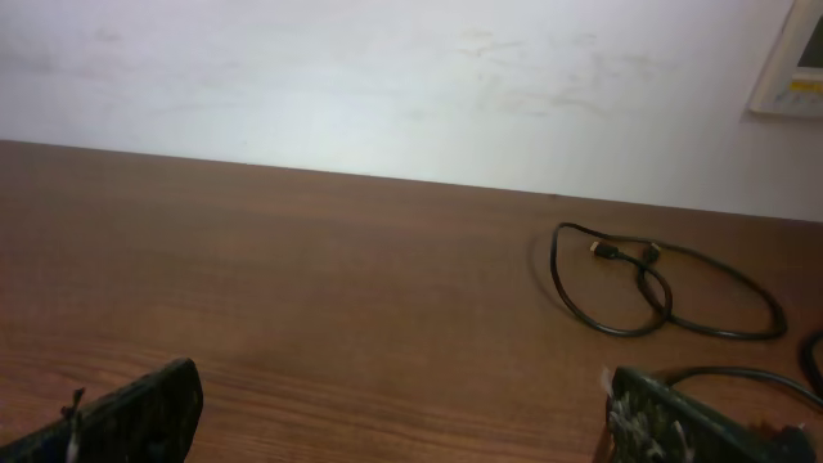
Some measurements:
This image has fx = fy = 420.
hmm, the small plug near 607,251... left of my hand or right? right
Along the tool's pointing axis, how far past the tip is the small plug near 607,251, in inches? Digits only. 14
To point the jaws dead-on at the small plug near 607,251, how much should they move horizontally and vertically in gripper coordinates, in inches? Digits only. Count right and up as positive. [9, -6]
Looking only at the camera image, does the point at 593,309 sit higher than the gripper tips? yes
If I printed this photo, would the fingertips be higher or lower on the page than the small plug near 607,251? lower
